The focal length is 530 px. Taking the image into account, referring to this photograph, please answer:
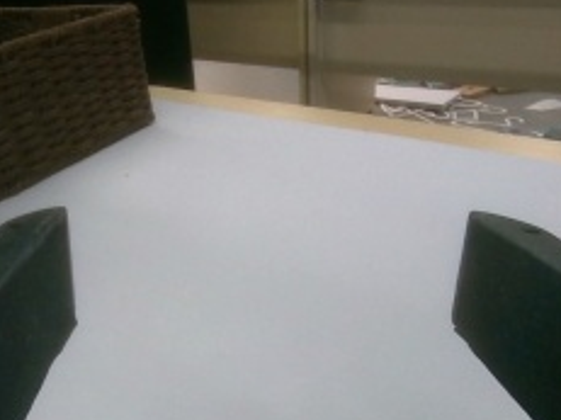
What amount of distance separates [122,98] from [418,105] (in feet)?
6.36

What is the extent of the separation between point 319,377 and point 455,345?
0.07 metres

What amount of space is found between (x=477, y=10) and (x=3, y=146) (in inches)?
56.09

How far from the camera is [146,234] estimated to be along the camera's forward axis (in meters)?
0.37

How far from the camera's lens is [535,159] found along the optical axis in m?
0.44

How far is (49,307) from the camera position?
0.09 meters

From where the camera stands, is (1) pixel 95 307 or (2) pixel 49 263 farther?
(1) pixel 95 307

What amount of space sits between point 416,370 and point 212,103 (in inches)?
18.16

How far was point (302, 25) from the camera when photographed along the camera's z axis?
1694mm

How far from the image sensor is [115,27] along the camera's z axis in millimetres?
491

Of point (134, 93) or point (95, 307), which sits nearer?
point (95, 307)

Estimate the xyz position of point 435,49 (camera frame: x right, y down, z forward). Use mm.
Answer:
(452, -474, 1615)

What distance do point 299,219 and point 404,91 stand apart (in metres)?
2.06

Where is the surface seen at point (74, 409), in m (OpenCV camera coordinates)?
(-0.098, 0.095, 0.241)

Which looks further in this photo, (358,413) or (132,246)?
(132,246)

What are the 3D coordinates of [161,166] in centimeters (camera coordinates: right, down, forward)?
(-10.8, -3.9, 46.7)

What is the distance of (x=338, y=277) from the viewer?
32.2 cm

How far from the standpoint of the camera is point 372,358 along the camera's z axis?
26.6 cm

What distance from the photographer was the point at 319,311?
11.64 inches

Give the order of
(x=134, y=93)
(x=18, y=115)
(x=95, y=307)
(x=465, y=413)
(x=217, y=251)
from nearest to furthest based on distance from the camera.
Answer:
(x=465, y=413) → (x=95, y=307) → (x=217, y=251) → (x=18, y=115) → (x=134, y=93)

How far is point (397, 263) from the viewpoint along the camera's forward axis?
33.2cm

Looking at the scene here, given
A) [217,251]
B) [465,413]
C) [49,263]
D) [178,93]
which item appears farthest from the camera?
[178,93]

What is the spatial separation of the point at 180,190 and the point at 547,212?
0.26 metres
